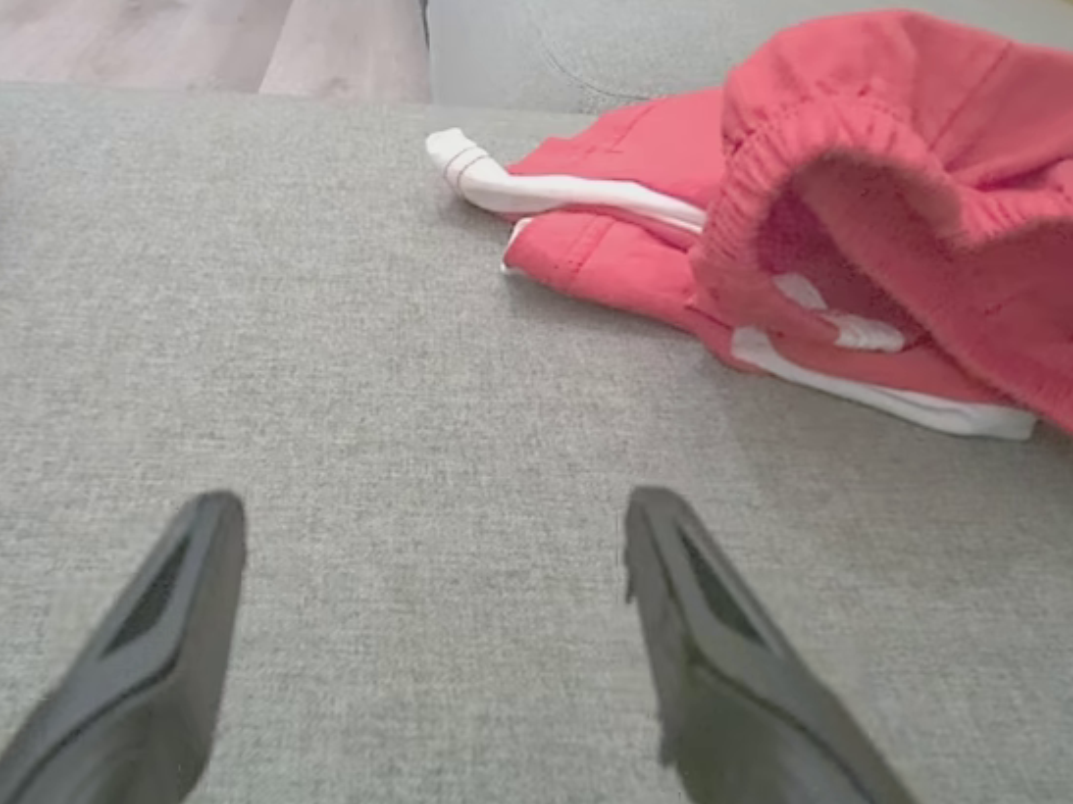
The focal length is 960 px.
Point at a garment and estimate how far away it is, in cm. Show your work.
Position in the image: (922, 234)
Edges: (838, 396), (941, 20)
Apparent size = √((941 - 838)² + (396 - 20)²) = 390 px
Actual size ≈ 8.3 cm
Distance = focal length · actual size / apparent size = 960 · 8.3 / 390 = 20.4 cm
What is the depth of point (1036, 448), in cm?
22.1
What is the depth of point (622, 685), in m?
0.165
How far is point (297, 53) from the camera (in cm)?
167.2
